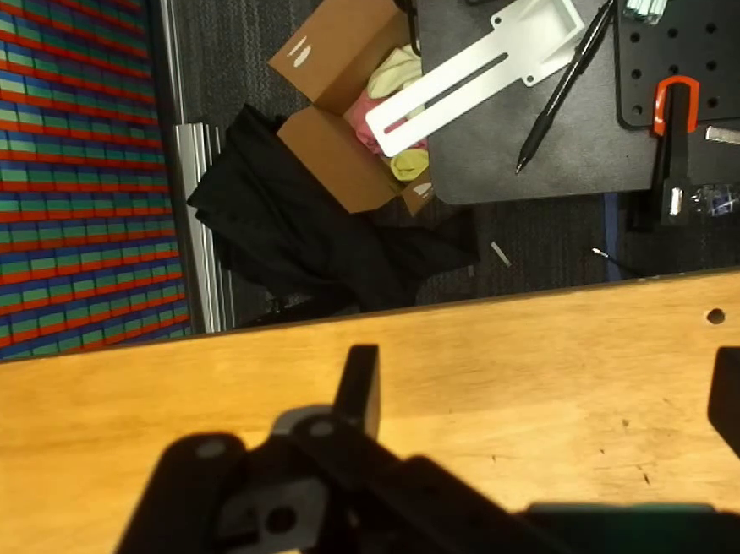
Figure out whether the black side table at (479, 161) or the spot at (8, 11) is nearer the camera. the black side table at (479, 161)
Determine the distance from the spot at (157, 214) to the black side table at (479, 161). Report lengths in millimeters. 976 mm
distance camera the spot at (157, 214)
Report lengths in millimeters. 1318 mm
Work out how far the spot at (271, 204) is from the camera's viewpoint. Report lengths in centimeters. 135 cm
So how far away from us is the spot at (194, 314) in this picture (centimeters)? 142 cm
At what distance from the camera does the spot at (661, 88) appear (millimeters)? 428 mm
